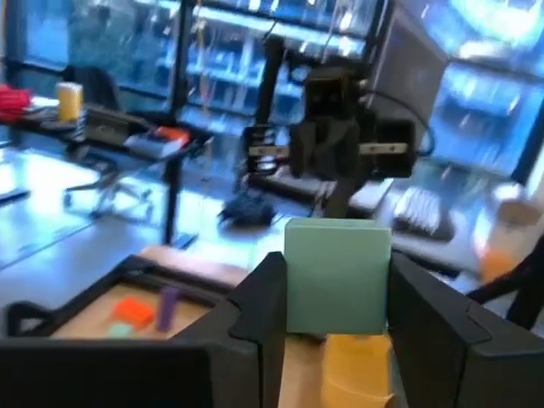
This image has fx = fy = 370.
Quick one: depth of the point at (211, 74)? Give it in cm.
345.0 cm
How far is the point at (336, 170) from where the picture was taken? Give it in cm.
38.6 cm
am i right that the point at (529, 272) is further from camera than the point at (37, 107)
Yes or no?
no
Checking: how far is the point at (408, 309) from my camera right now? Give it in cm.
8.1 cm
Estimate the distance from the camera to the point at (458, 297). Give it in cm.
7.2 cm
